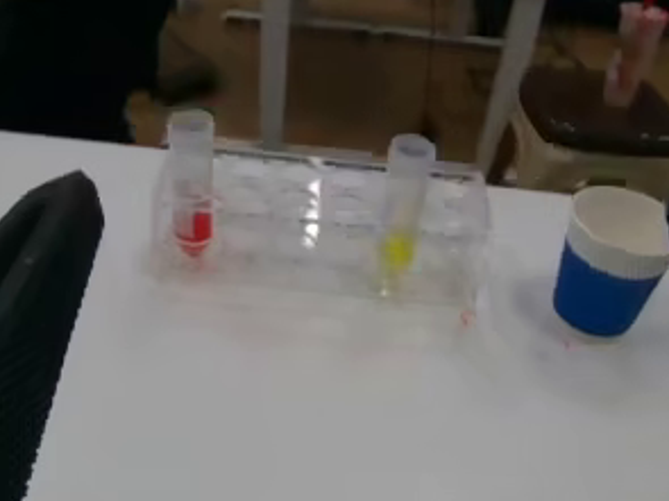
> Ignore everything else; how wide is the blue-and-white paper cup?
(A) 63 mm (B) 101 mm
(A)
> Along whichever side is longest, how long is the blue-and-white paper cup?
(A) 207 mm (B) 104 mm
(B)
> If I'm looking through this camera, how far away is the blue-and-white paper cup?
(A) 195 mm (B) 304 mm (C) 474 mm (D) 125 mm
(C)
